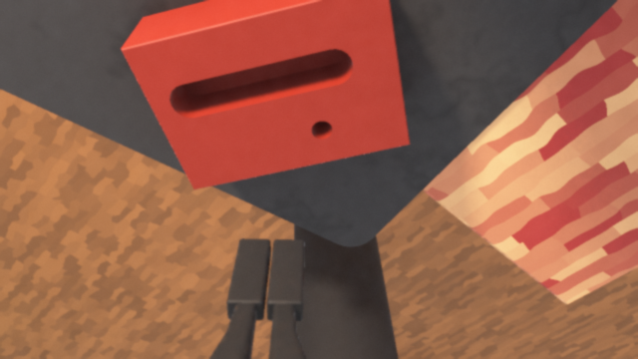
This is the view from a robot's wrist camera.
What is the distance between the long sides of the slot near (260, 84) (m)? 0.016
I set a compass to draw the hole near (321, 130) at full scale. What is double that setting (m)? 0.009
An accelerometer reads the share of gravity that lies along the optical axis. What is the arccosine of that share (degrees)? 38
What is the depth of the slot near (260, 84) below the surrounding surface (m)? 0.020
